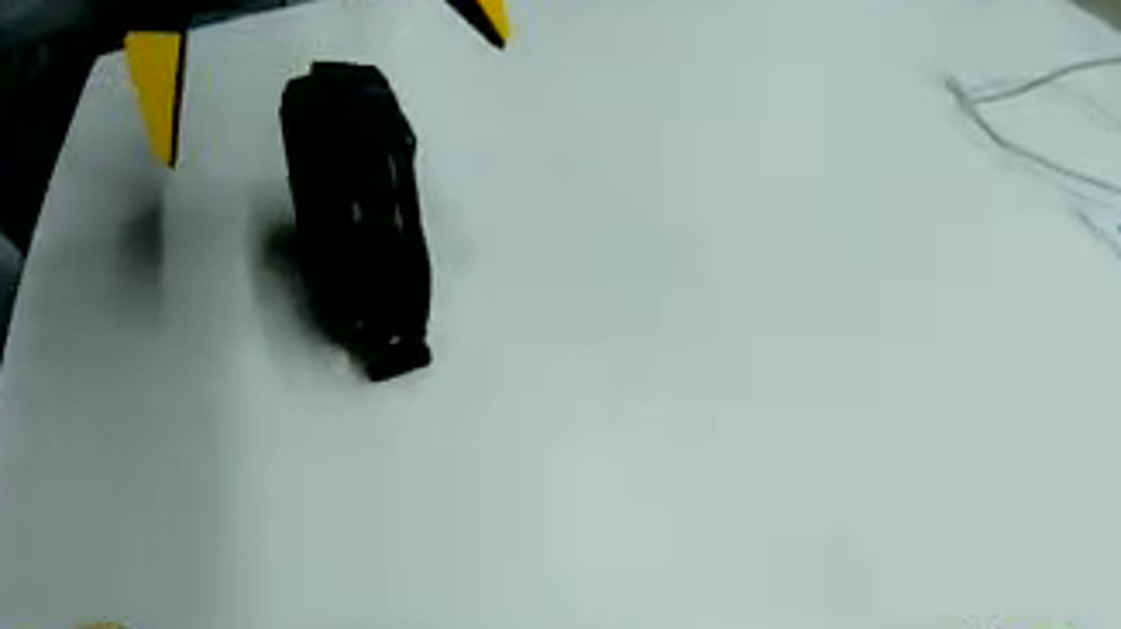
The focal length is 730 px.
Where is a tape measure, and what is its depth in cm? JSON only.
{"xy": [355, 218], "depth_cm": 23.8}
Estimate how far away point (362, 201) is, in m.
0.238
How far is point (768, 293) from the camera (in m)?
0.295
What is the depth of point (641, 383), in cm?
25.6
